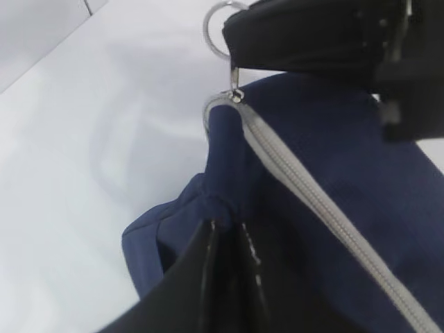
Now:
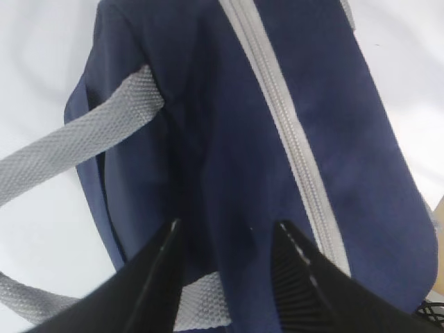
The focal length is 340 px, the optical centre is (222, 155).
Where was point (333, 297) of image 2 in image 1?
on the gripper
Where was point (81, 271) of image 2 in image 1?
out of view
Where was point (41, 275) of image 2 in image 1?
out of view
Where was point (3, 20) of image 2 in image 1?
[73, 130]
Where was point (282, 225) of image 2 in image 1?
on the gripper
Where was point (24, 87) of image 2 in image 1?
[91, 188]
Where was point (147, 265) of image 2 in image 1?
on the gripper
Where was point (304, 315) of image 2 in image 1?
on the gripper
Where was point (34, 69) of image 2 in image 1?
[99, 171]
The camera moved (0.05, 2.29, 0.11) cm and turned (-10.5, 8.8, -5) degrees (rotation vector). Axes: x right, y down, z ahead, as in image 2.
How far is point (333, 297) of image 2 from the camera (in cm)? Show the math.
Same point in image 1: it moves with the camera, so can't triangulate
Estimated depth ≈ 7.2 cm
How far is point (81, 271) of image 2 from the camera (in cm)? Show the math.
Same point in image 1: out of view, so can't triangulate
Estimated depth ≈ 31.6 cm
